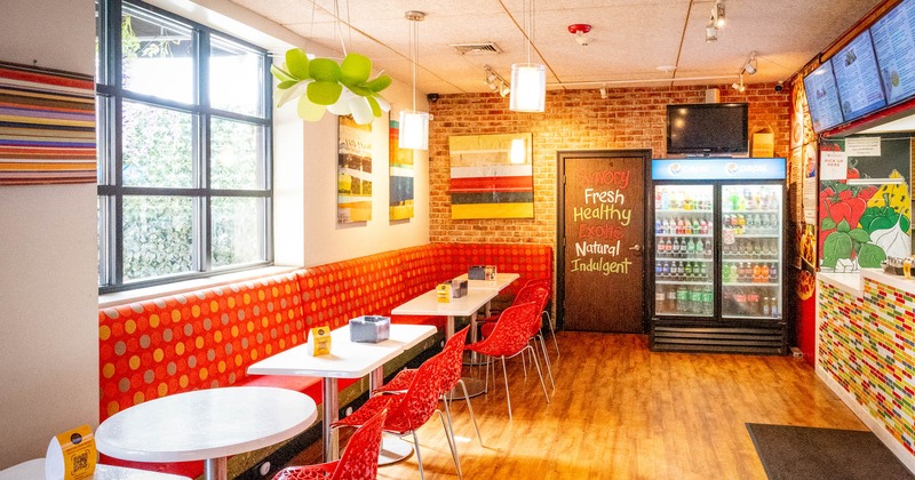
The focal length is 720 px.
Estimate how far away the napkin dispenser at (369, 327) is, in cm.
403.1
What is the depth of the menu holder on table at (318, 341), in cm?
371.5
